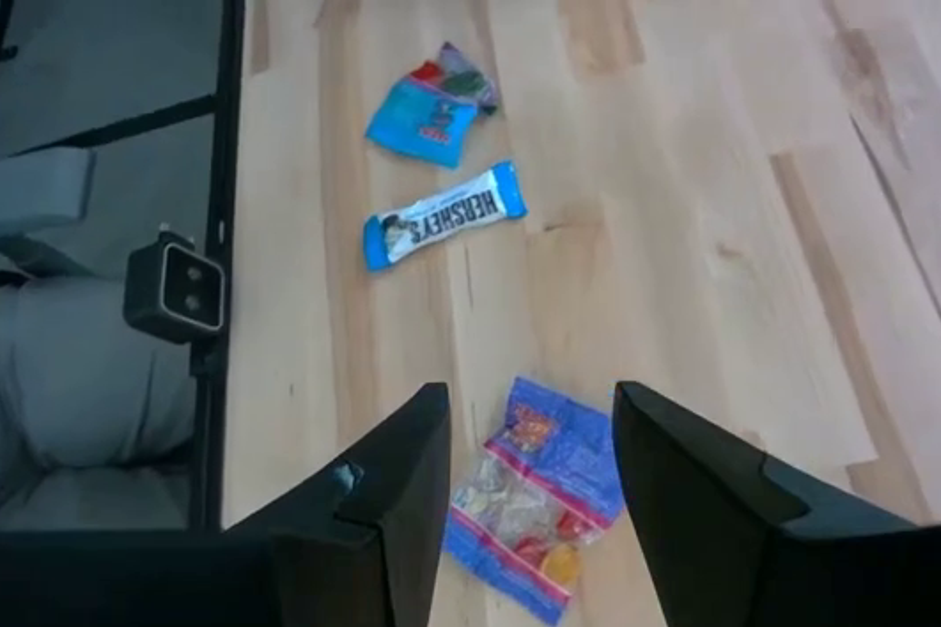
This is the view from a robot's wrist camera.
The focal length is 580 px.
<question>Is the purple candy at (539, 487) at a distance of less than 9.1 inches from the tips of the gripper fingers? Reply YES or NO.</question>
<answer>YES.</answer>
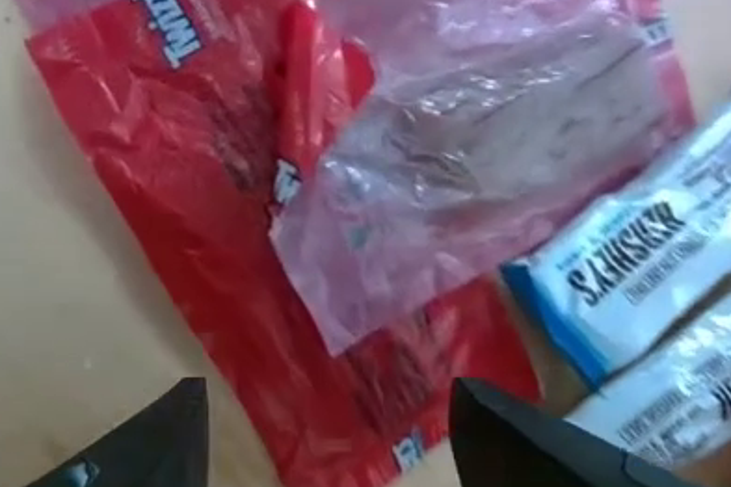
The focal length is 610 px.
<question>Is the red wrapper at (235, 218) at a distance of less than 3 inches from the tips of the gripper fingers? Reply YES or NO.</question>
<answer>YES.</answer>
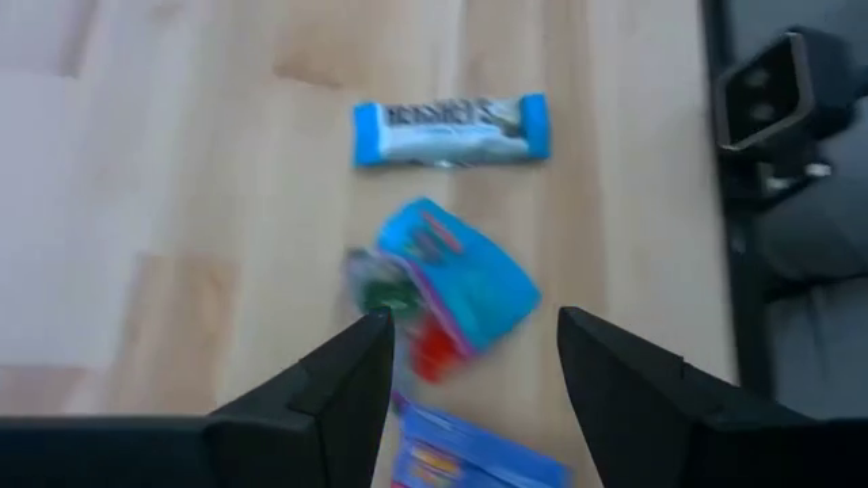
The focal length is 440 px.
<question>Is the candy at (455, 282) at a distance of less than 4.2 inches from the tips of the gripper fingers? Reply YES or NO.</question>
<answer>YES.</answer>
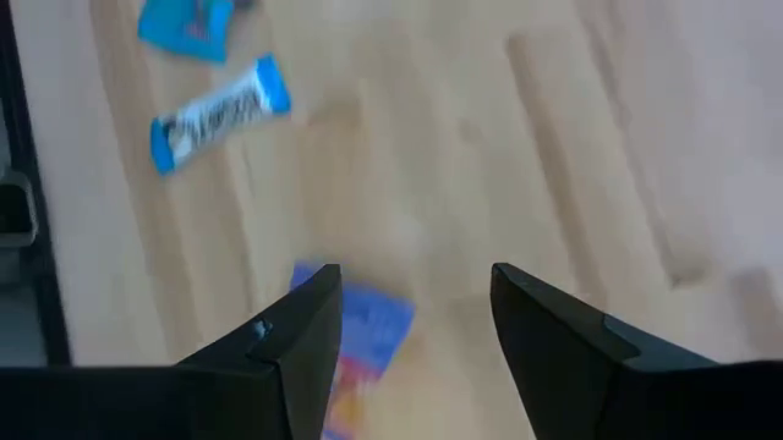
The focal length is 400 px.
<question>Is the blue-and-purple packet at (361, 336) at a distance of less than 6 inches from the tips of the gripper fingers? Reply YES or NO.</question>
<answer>YES.</answer>
